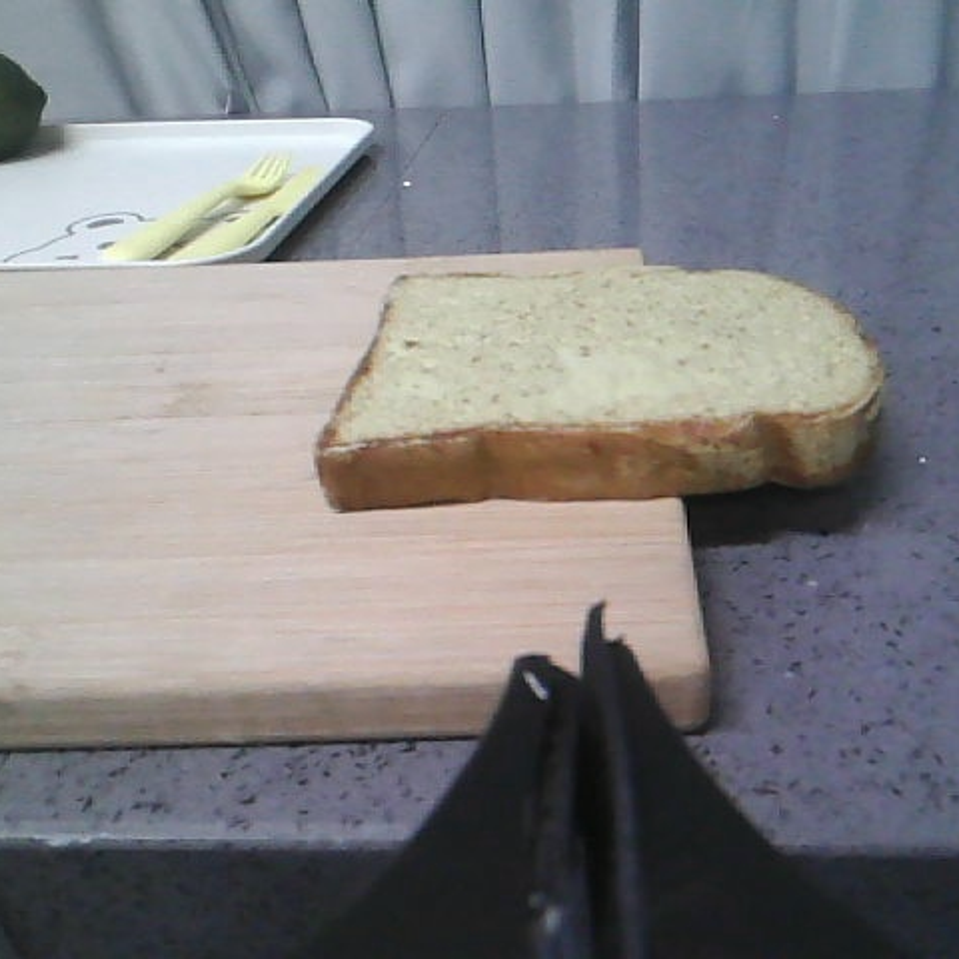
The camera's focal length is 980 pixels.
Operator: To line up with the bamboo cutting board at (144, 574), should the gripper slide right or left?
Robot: Left
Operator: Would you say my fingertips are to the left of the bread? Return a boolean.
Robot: True
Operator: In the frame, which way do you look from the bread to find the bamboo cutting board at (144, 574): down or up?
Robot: Down
